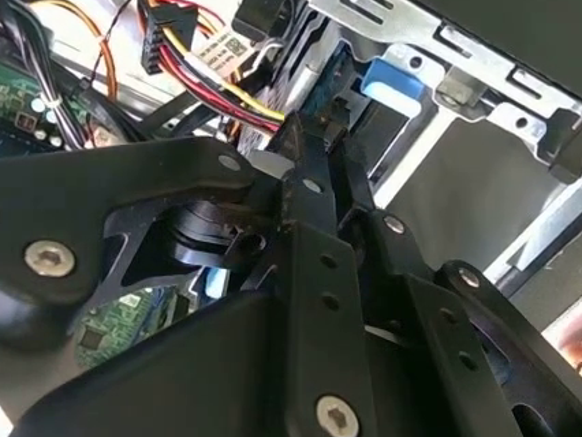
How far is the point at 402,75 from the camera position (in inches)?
5.67

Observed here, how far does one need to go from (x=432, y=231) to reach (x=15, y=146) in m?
0.230

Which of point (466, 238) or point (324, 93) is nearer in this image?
point (324, 93)

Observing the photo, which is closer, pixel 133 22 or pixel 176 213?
pixel 176 213

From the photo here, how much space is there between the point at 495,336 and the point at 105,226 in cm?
7.7

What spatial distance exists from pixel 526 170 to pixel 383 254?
0.108 metres

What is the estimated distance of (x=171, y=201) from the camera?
0.315 ft

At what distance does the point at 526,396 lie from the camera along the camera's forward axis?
102 millimetres

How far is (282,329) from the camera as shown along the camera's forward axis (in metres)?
0.076

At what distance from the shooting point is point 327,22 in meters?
0.184

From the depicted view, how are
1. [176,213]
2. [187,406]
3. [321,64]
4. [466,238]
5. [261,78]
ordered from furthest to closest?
[466,238] > [261,78] > [321,64] > [176,213] > [187,406]

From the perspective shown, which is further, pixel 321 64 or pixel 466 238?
pixel 466 238

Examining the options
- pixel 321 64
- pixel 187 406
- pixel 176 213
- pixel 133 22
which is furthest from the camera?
pixel 133 22

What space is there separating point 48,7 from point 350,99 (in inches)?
8.18

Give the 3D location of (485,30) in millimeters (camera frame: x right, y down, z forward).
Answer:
(44, -43, 121)

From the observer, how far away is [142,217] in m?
0.092

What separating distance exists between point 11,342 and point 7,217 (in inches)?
0.64

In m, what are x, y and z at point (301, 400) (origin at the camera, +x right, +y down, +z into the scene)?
(0.001, 0.021, 0.064)

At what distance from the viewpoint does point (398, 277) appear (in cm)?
10.6

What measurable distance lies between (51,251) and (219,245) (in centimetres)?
4.3

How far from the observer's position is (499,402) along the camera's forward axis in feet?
0.264

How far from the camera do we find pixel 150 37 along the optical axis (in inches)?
6.29

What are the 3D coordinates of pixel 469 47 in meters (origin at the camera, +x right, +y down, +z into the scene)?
(0.043, -0.041, 0.128)
